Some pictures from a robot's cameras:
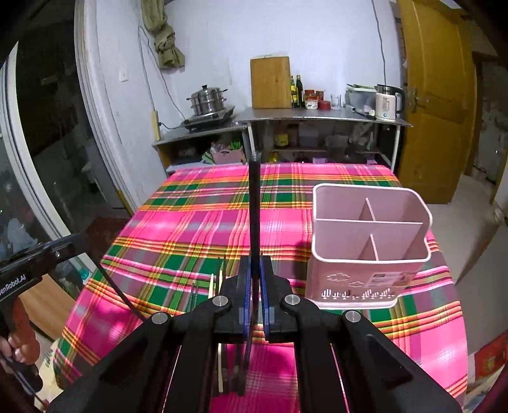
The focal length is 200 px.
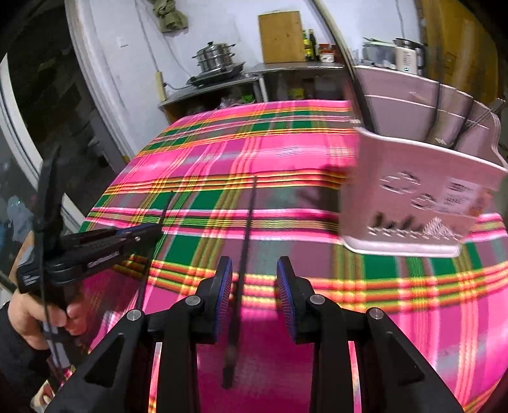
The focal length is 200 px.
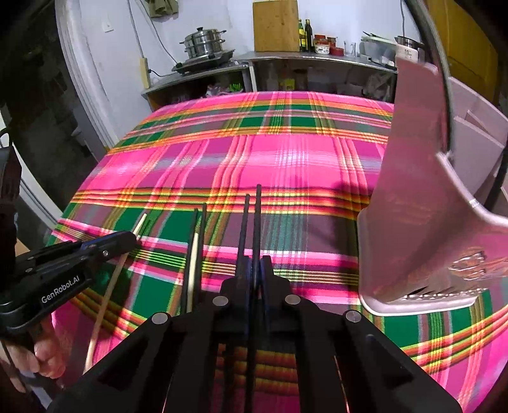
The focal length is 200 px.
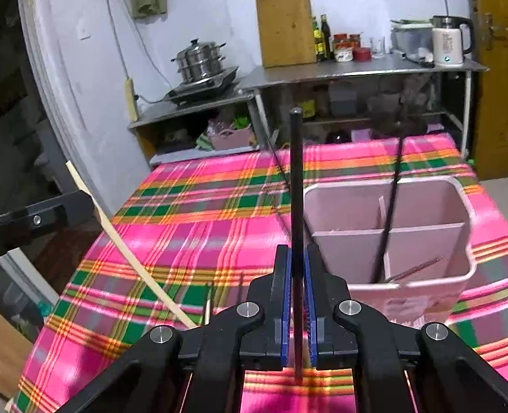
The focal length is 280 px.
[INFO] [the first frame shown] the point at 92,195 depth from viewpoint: 2.31 m.
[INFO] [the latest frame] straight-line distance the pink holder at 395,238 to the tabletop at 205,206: 0.39 m.
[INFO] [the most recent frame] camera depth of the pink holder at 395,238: 0.22 m.
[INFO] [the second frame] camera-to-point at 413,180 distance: 0.10 m.
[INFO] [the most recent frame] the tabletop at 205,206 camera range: 0.54 m.
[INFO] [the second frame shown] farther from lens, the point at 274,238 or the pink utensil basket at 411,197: The point at 274,238.
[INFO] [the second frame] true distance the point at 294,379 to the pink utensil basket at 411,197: 0.15 m.
